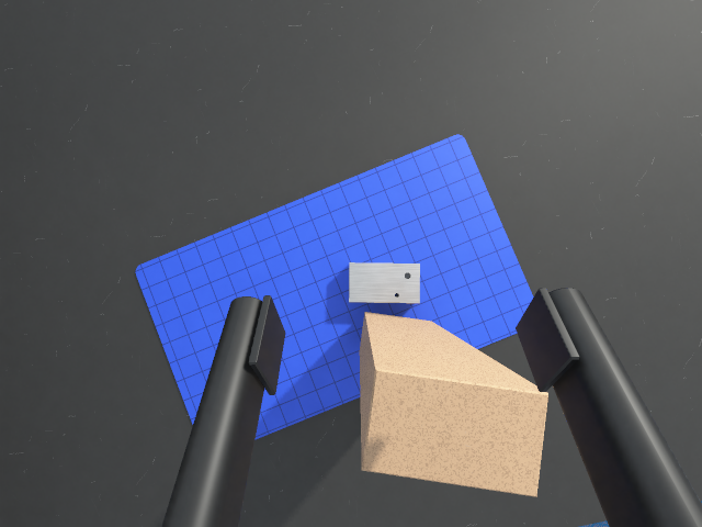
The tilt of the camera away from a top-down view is 2°.
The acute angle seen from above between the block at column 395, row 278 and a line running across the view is 1°.
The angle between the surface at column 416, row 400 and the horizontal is 0°.
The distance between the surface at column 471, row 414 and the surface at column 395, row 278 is 0.216 m.
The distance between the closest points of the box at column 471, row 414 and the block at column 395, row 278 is 0.012 m.
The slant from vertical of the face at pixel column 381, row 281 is 90°.
